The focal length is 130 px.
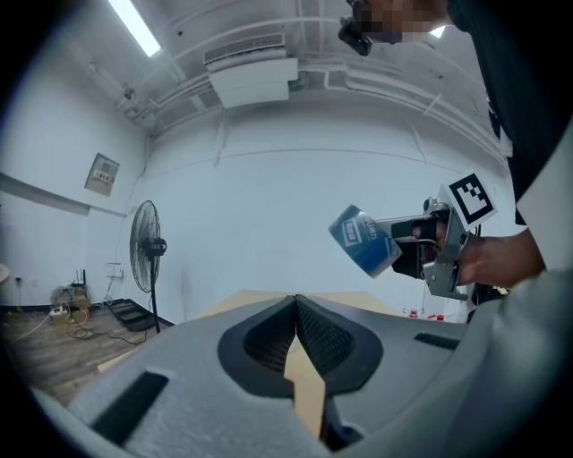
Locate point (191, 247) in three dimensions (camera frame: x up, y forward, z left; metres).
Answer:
(-0.203, 1.283, 1.065)

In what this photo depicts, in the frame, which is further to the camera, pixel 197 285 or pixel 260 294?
pixel 197 285

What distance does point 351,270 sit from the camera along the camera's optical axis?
1.106 meters

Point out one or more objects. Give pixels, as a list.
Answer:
- roll [363, 239]

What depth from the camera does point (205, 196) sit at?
1.351 metres

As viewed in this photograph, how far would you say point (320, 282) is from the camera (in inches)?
44.02

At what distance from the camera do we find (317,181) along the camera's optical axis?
1.250 metres

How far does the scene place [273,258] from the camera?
1186 mm

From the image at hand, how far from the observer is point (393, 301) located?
1.015 m

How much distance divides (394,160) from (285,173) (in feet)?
4.125

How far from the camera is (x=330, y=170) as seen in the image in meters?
1.255

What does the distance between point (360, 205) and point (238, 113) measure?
6.665 feet

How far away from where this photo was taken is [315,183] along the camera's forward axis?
1247mm

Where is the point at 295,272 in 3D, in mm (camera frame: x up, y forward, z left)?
(-382, 1151, -53)

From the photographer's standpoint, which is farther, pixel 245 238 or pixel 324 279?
pixel 245 238

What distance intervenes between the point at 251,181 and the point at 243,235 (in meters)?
0.562

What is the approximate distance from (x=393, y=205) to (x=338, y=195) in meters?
0.583

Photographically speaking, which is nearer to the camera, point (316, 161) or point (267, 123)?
point (316, 161)
